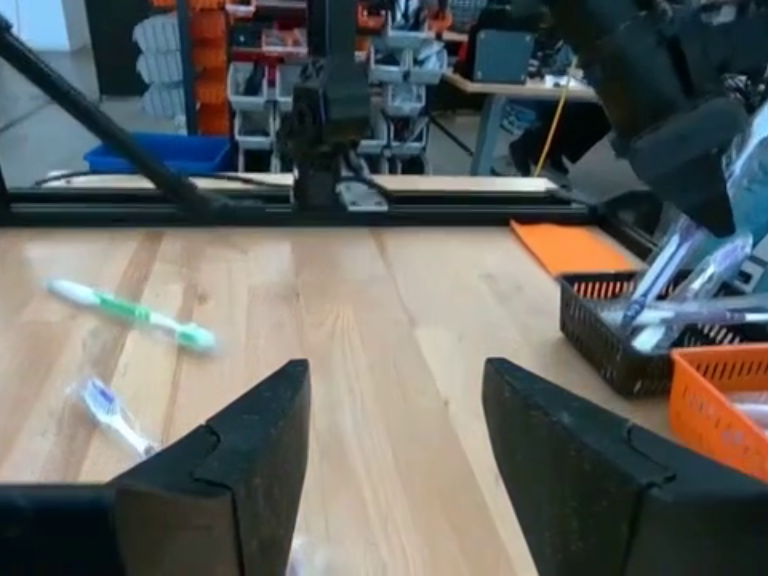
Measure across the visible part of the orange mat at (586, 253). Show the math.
True size ≈ 13.0 cm
Opposite edges: (523, 247), (638, 258)
Size in pixels = √((638 − 523)² + (258 − 247)²) = 116 px
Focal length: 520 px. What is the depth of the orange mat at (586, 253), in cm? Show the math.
Depth = focal length × true size ÷ size in pixels = 520 × 13.0 ÷ 116 = 58.3 cm
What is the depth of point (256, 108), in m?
2.035
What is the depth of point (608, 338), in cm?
37.3
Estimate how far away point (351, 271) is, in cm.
52.3
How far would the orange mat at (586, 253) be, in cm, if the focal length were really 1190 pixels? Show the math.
Depth = focal length × true size ÷ size in pixels = 1190 × 13.0 ÷ 116 = 133.4 cm
